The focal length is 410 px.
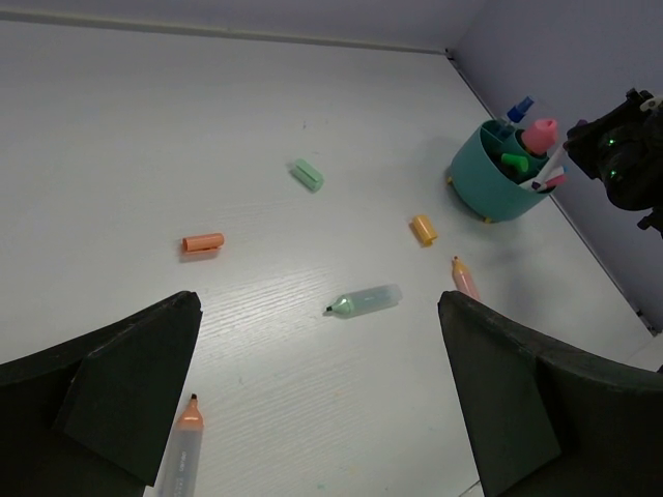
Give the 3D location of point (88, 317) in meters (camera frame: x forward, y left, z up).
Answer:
(0.355, 0.217, -0.056)

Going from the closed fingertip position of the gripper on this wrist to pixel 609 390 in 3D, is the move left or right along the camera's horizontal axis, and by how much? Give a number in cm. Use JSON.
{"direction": "right", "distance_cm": 4.6}

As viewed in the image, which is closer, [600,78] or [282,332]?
[282,332]

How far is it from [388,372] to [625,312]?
1.605 feet

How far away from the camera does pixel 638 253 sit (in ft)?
2.36

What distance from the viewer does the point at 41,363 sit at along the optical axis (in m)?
0.08

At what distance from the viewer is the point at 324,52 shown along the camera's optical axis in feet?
2.33

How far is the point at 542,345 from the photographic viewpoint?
91 millimetres

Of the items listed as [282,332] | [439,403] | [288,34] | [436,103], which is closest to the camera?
[282,332]

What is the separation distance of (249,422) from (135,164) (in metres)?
0.30

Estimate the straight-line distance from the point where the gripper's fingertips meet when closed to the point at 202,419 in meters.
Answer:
0.26

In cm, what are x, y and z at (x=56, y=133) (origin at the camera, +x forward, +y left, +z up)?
(43.0, 29.9, 13.0)

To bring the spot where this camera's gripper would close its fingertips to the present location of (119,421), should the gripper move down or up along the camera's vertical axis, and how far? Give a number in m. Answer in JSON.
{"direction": "down", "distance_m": 0.024}

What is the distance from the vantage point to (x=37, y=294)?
13.69 inches

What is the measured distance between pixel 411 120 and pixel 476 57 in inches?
13.72

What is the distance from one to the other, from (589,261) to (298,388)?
59.2 cm

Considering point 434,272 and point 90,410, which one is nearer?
point 90,410

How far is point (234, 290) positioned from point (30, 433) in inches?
14.06

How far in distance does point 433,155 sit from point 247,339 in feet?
1.49

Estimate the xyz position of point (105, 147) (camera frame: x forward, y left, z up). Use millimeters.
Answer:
(445, 254, 118)

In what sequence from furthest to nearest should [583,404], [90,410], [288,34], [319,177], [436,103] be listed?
[436,103] → [288,34] → [319,177] → [90,410] → [583,404]

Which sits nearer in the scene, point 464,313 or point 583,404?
point 583,404

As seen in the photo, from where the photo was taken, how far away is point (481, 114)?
82.1 centimetres

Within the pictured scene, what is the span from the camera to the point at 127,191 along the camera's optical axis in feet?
1.41

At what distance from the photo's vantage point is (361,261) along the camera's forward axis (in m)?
0.51

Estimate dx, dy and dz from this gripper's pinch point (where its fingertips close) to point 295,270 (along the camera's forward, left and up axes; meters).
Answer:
(0.313, 0.038, -0.002)

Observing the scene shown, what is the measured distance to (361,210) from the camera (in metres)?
0.55
